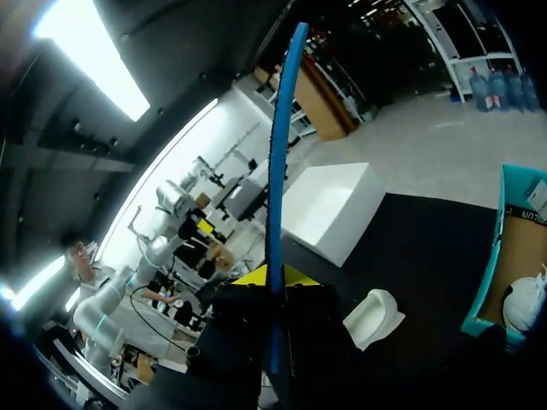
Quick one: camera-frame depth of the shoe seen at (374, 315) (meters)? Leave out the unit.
0.29

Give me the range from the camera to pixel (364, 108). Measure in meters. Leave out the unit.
2.70

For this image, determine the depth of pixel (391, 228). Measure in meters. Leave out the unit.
0.46

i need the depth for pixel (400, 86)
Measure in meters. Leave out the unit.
2.59

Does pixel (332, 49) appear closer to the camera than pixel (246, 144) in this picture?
Yes.

